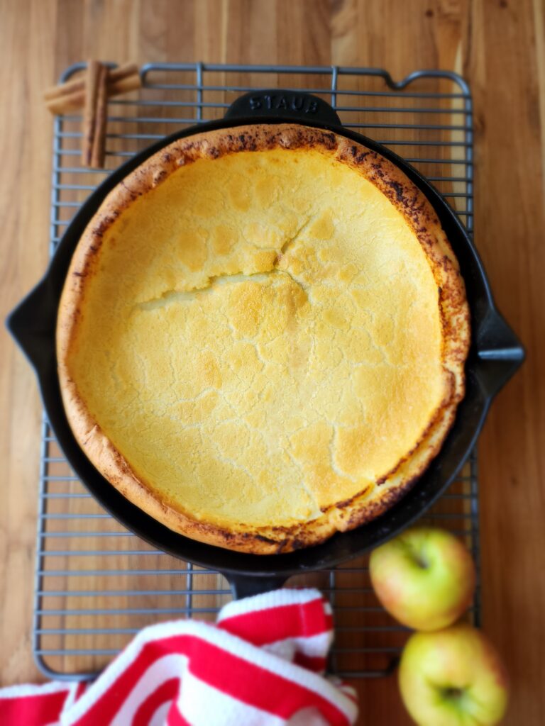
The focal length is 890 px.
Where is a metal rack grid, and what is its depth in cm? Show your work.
Position in the image: (76, 525)
Edge pixels: (94, 673), (321, 67)
Apparent size = √((321 - 94)² + (673 - 67)²) = 647 px
True size ≈ 47.3 cm
Distance = focal length × true size / apparent size = 890 × 47.3 / 647 = 65.1 cm
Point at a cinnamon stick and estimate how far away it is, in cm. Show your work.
Position in the image: (94, 115)
Edge pixels: (92, 168), (96, 61)
Apparent size = √((96 - 92)² + (168 - 61)²) = 107 px
True size ≈ 7.6 cm
Distance = focal length × true size / apparent size = 890 × 7.6 / 107 = 63.2 cm
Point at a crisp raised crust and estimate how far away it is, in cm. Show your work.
Position in the image: (280, 261)
Edge pixels: (251, 551), (286, 124)
Apparent size = √((286 - 251)² + (551 - 124)²) = 428 px
True size ≈ 27.7 cm
Distance = focal length × true size / apparent size = 890 × 27.7 / 428 = 57.6 cm
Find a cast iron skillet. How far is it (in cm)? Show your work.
Position in the image: (341, 547)
Edge pixels: (22, 348), (502, 384)
Apparent size = √((502 - 22)² + (384 - 348)²) = 481 px
True size ≈ 31.3 cm
Distance = focal length × true size / apparent size = 890 × 31.3 / 481 = 57.9 cm
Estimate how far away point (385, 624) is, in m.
0.650
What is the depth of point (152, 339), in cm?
59.1
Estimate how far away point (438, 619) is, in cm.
60.3
